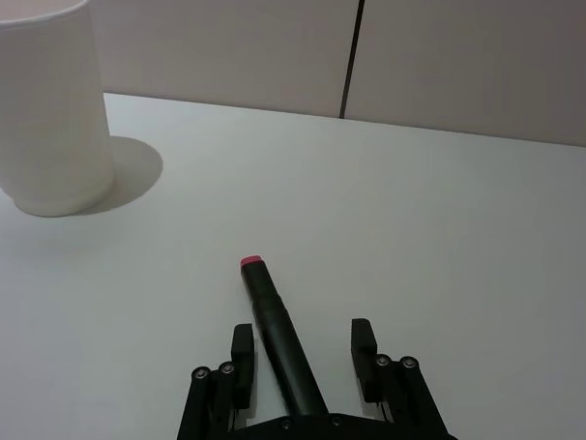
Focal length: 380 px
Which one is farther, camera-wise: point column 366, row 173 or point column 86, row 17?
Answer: Point column 366, row 173.
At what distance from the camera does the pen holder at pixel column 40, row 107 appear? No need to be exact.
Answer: 197 mm.
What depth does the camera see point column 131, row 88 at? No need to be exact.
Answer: 371 mm.
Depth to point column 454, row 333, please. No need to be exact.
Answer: 205 mm.
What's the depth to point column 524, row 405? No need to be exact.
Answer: 180 mm.
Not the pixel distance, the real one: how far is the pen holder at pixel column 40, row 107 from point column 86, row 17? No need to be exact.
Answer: 52 mm.
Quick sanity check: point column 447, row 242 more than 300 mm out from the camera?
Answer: No.
